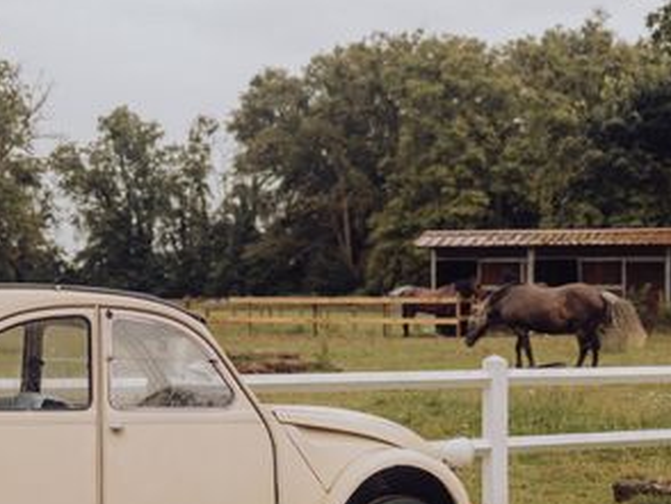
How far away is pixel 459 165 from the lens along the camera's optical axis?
6594 centimetres

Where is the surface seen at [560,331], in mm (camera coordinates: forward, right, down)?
(29499, 4596, 1635)

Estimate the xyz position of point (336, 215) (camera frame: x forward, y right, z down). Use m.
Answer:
(76.98, 0.07, -1.94)

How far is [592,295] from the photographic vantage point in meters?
29.5

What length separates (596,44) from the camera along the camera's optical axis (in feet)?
227

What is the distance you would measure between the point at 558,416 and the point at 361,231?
61.3 meters

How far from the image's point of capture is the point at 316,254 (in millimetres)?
77916

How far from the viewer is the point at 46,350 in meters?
6.76

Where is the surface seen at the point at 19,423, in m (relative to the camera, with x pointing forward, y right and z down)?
(6.53, -1.39, 0.76)

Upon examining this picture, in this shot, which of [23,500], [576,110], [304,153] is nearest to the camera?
[23,500]

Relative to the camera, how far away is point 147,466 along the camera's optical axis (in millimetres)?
6710

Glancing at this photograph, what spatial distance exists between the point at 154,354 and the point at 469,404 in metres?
12.1

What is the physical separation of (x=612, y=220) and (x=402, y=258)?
14105mm

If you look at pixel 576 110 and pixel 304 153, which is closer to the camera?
pixel 576 110

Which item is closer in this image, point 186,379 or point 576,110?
point 186,379

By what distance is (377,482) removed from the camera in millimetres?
7247

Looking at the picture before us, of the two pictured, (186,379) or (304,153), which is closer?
(186,379)

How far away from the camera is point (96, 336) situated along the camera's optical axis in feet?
22.3

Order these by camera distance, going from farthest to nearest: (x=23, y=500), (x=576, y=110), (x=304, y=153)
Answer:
(x=304, y=153)
(x=576, y=110)
(x=23, y=500)

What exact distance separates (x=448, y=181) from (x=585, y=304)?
36.7 m

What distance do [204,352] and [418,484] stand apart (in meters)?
1.31

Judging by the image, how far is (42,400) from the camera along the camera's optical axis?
22.0 ft

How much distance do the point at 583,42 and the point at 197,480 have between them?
6624 centimetres
